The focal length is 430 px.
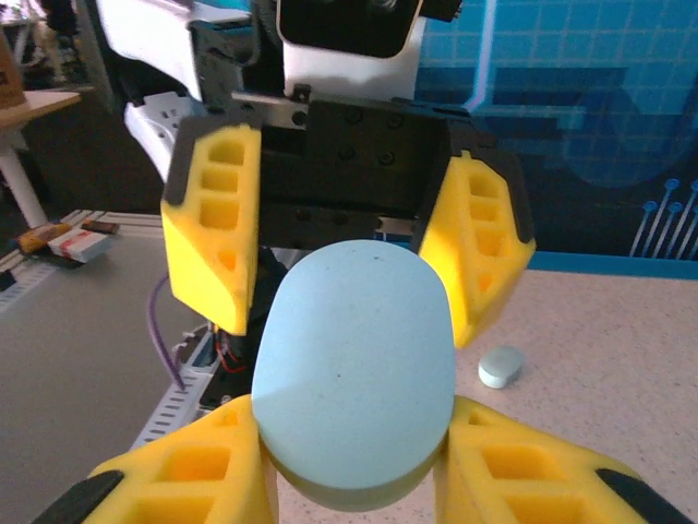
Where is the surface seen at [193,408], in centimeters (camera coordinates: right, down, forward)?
(-18.1, 16.4, 48.9)

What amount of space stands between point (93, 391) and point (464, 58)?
26.29 inches

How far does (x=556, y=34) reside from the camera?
1.895 feet

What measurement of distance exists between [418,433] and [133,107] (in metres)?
0.440

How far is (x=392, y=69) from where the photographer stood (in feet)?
0.541

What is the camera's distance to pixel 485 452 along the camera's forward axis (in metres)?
0.070

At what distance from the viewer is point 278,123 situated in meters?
0.163

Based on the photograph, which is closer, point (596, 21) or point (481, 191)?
point (481, 191)

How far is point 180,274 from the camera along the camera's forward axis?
122 mm

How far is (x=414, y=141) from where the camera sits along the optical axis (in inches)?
6.48

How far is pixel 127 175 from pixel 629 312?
2093 millimetres

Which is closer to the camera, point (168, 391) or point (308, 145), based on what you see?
point (308, 145)

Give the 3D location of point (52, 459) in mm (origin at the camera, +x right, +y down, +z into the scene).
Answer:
(-316, 204, 448)

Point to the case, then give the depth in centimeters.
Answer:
(354, 370), 8.1 centimeters

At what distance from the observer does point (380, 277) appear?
98mm

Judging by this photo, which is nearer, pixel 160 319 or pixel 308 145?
pixel 308 145

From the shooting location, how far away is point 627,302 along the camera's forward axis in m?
0.623
